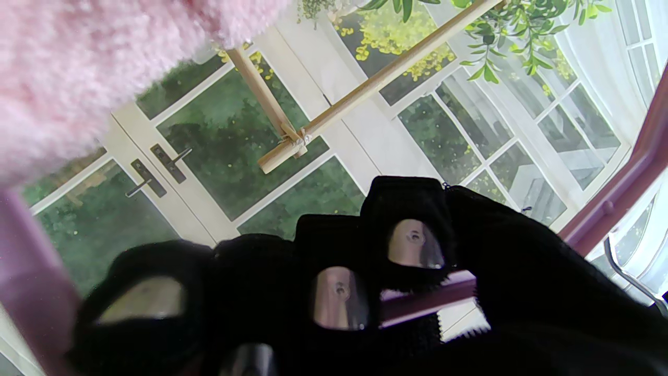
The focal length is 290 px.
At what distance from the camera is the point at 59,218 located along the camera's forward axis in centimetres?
46.0

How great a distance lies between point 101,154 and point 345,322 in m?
0.544

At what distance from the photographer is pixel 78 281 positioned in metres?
0.477

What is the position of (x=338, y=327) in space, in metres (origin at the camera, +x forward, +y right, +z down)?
(0.071, 0.004, 0.034)

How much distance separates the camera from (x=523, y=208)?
54.5 centimetres

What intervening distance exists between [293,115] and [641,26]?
0.753 m

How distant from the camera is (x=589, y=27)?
57.6cm

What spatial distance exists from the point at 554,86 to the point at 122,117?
31.99 inches

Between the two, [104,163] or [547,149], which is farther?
[547,149]

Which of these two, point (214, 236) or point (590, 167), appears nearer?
point (214, 236)

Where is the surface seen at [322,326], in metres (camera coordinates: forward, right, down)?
(0.072, 0.000, 0.034)

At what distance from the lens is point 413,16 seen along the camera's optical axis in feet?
1.705

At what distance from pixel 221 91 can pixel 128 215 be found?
260 millimetres

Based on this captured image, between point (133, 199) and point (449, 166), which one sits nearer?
point (133, 199)

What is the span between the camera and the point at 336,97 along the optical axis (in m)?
0.513

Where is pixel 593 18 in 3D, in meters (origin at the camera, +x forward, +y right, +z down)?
(0.572, 0.555, -0.352)

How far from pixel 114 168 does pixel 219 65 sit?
0.797 ft

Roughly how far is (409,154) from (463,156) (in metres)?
0.107

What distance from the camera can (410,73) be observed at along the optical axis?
1.732 ft

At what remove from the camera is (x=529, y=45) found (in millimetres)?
570

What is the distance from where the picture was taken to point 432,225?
85 millimetres
